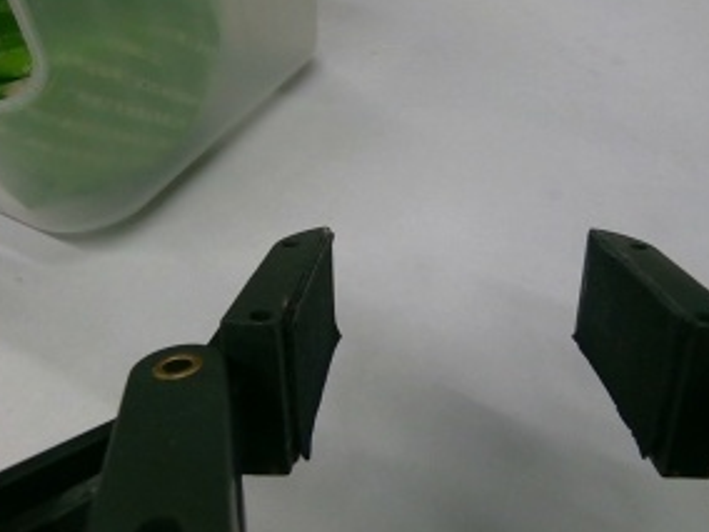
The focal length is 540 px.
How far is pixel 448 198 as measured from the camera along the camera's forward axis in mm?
169

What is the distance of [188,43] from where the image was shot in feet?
0.501

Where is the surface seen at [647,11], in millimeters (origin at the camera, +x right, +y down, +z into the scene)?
(140, -122, 241)

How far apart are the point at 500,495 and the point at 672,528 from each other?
3.5 cm

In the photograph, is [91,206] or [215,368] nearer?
[215,368]

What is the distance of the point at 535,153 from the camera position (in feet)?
0.590

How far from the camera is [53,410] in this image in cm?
13.4

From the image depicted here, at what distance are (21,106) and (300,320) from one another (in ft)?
0.297

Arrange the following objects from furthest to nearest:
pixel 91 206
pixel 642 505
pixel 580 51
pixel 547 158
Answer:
pixel 580 51 → pixel 547 158 → pixel 91 206 → pixel 642 505

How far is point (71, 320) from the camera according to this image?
0.150 meters

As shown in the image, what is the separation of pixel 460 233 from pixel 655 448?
3.66 inches

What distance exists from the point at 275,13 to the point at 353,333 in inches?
4.44

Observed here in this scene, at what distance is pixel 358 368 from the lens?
0.133 meters

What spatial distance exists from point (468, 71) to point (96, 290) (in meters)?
0.157

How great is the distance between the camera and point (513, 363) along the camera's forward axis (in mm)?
130

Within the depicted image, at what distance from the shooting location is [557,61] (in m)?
0.217

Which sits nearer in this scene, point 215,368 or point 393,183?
point 215,368

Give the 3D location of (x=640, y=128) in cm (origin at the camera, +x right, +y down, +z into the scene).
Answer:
(10.3, -5.0, 18.5)

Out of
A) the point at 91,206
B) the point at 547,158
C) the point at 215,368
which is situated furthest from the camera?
the point at 547,158

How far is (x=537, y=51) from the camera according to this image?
0.730ft

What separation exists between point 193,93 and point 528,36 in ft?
0.493

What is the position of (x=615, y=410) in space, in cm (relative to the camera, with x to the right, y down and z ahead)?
(6.0, 3.3, 12.0)

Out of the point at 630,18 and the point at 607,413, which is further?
the point at 630,18
